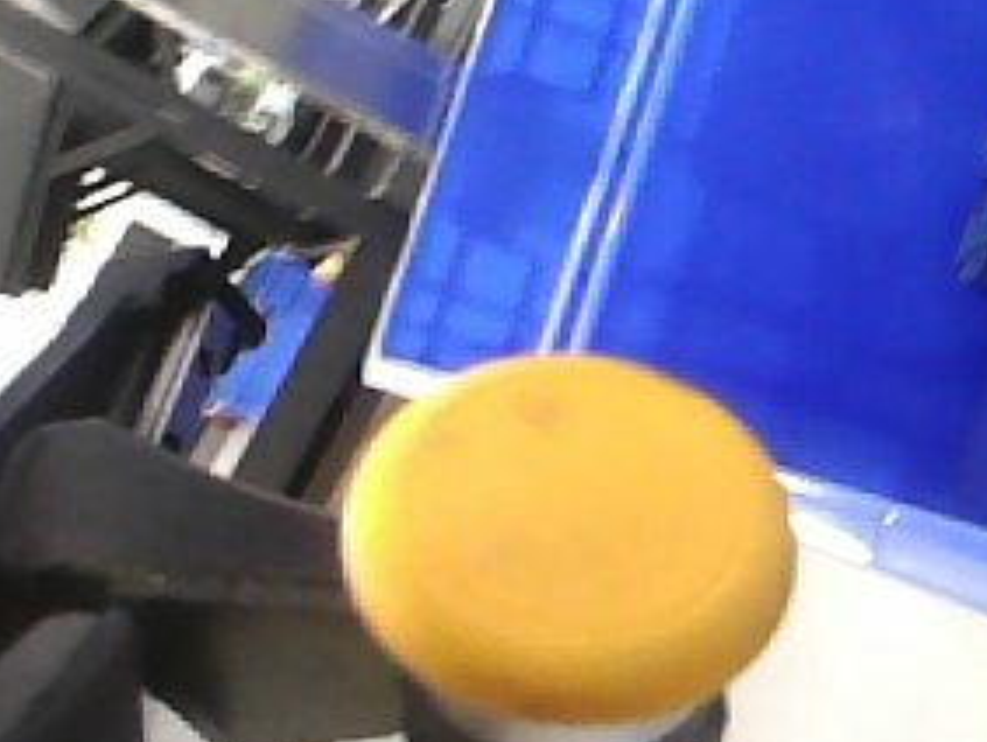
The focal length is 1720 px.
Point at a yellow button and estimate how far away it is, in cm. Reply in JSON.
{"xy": [568, 526], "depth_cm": 14.2}
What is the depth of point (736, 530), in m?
0.14
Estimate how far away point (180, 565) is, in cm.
19.6
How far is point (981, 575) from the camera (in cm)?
32.6
